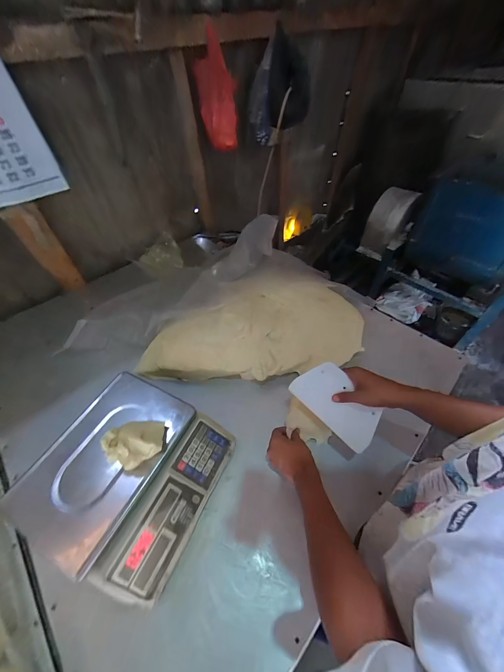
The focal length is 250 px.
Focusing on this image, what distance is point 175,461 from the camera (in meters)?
0.526

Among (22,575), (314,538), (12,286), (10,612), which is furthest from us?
(12,286)

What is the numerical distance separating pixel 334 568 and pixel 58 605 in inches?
19.98

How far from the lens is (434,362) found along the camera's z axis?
0.740 metres

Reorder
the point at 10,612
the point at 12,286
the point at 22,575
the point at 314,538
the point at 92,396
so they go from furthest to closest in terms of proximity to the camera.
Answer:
1. the point at 12,286
2. the point at 92,396
3. the point at 22,575
4. the point at 10,612
5. the point at 314,538

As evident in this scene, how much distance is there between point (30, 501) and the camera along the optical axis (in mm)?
504

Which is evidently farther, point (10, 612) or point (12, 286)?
point (12, 286)

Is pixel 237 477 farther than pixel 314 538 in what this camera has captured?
Yes

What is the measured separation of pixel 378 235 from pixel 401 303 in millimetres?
564

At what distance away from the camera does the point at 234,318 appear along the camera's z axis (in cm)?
71.3

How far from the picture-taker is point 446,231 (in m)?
1.459

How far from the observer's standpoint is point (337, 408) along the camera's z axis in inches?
21.40

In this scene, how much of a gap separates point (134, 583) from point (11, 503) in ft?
0.936

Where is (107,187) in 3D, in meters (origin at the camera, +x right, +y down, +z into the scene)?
(-0.609, -0.622, 1.072)

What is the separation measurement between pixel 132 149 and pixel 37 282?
72.6 cm

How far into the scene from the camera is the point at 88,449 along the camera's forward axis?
541 millimetres

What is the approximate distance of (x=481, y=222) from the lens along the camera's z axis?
1.313 m

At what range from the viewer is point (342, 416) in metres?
0.539

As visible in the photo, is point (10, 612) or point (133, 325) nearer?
point (10, 612)

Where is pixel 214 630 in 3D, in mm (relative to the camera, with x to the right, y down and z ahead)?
(-64, 504, 436)

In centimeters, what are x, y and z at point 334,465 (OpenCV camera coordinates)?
(18.8, 29.5, 58.3)

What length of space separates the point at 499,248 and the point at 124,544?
1.900 metres

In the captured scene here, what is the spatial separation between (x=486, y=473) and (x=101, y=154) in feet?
5.189
